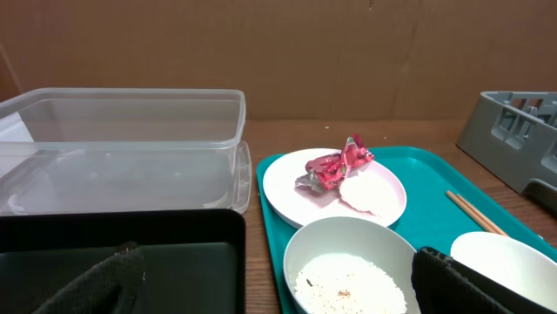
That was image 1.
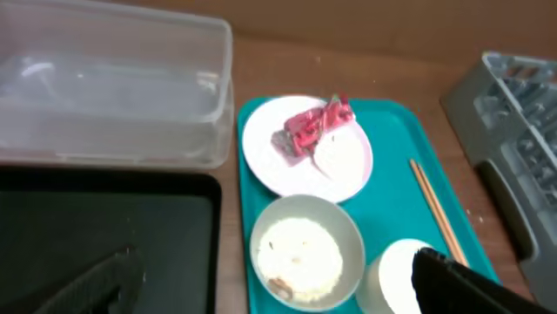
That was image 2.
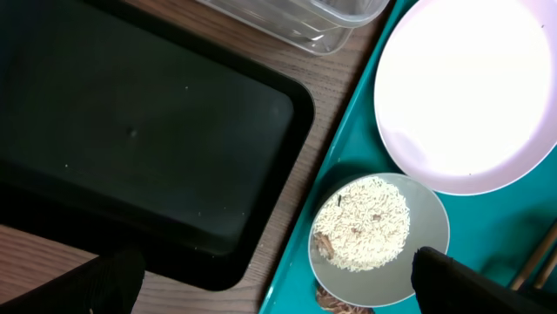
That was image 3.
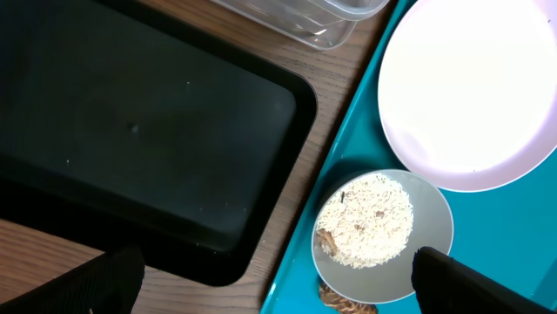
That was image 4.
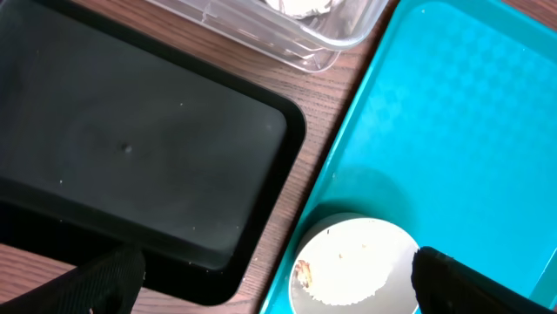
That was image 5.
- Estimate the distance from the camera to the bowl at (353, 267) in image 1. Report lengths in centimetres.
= 27
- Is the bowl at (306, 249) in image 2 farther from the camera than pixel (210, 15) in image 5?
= Yes
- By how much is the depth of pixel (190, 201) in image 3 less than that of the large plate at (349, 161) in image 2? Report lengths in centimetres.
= 15
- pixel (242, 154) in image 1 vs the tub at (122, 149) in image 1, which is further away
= pixel (242, 154) in image 1
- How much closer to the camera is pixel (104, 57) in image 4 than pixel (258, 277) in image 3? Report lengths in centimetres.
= 6
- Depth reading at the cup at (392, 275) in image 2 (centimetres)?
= 25
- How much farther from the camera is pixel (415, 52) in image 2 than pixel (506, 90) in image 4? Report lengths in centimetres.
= 35
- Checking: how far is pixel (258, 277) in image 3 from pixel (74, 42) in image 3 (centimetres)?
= 26
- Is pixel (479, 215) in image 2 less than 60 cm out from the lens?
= Yes
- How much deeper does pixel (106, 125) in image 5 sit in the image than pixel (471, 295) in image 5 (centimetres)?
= 17
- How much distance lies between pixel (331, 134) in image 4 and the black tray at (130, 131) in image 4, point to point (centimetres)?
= 18
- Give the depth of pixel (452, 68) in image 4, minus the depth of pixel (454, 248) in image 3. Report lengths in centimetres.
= -4
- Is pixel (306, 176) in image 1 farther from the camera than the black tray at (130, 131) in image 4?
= Yes
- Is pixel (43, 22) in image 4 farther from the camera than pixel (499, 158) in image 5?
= No
